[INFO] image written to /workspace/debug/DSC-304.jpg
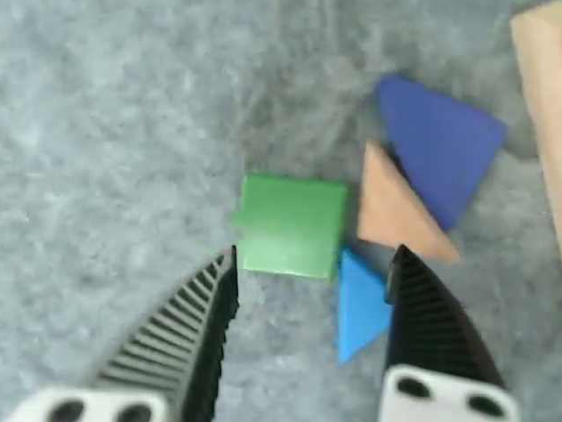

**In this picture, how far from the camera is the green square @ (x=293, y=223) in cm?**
12.7

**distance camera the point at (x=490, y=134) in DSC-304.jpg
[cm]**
11.9

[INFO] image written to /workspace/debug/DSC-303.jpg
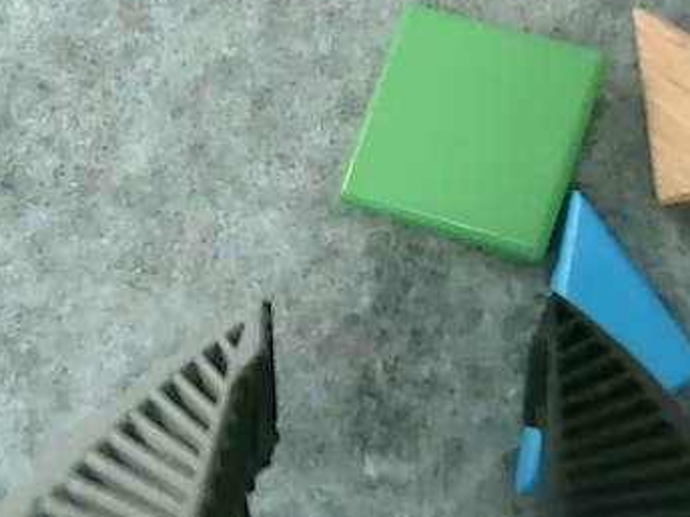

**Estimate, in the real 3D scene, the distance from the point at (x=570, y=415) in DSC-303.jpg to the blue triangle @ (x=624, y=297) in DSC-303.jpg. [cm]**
3.3

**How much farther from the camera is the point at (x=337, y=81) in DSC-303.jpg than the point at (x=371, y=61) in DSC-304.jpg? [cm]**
2.6

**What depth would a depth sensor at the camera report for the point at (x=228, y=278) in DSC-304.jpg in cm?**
11.0

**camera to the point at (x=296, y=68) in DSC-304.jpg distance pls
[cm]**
12.2

